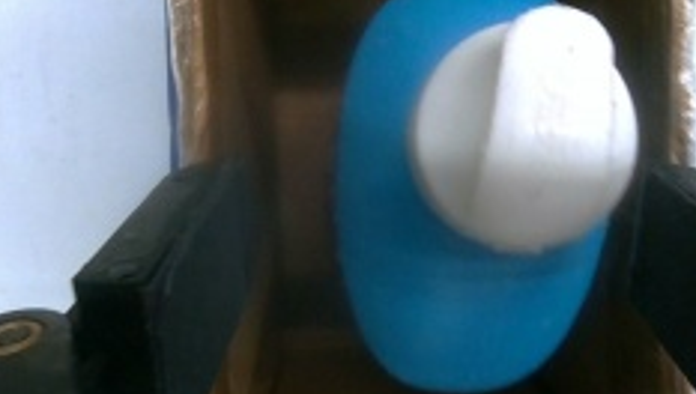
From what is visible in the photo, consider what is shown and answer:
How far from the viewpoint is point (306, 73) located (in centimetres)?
28.1

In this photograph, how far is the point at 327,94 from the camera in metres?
0.282

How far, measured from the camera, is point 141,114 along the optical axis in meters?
0.287

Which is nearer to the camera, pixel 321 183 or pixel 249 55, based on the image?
pixel 249 55

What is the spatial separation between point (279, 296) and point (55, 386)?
0.218 metres

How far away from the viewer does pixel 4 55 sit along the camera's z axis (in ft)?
0.943

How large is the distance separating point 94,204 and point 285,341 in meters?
0.103

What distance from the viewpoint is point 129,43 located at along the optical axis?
0.285m

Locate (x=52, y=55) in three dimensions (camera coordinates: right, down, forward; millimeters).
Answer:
(-130, -63, 287)

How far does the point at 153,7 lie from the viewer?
284 millimetres

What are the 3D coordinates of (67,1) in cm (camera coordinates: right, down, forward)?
(-12.3, -8.6, 28.5)

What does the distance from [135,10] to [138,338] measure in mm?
247

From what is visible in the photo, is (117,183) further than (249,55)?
Yes

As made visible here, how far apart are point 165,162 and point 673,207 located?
23.7 cm

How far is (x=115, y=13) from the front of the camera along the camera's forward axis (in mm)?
285

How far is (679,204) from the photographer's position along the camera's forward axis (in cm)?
8.5
